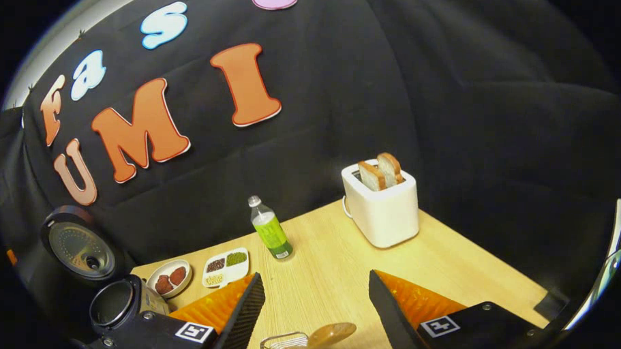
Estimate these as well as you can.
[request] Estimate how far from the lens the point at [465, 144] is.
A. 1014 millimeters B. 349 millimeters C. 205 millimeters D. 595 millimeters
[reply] D.
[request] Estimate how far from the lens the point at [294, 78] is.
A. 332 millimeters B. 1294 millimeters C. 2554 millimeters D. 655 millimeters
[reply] D.
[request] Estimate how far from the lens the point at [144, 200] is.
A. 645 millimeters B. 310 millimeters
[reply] A.
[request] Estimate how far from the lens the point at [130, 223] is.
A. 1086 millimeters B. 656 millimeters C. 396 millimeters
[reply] B.
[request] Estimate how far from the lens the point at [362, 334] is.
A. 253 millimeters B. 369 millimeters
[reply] A.
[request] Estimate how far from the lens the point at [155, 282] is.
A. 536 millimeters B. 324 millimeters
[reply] A.
